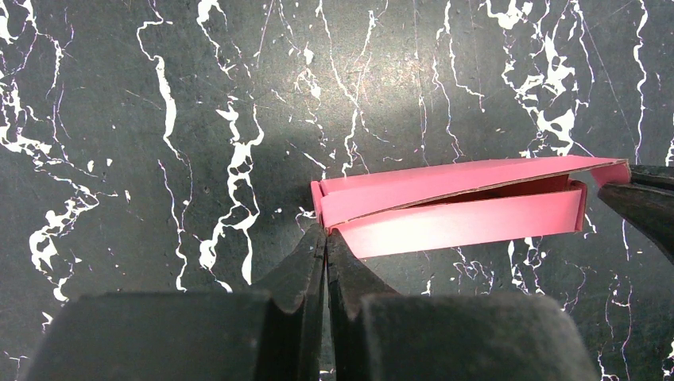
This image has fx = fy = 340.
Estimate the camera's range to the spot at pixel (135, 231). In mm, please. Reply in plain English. The range from the camera to the spot at pixel (135, 231) is 226mm.
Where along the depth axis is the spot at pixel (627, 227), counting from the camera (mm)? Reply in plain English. The spot at pixel (627, 227) sits 258mm from the camera.
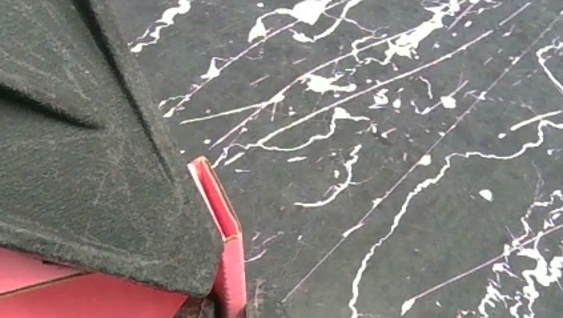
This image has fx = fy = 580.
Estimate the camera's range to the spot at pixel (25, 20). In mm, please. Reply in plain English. The range from the camera to the spot at pixel (25, 20) is 90mm.
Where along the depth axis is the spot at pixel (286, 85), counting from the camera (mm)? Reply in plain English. The spot at pixel (286, 85) sits 251mm from the camera.
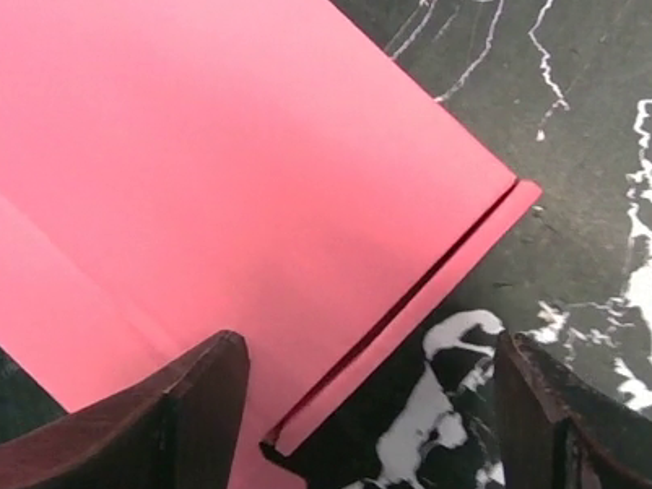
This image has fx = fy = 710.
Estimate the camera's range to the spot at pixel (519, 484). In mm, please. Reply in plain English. The range from the camera to the spot at pixel (519, 484) is 115mm.
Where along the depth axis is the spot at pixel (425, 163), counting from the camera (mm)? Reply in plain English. The spot at pixel (425, 163) sits 148mm from the camera.
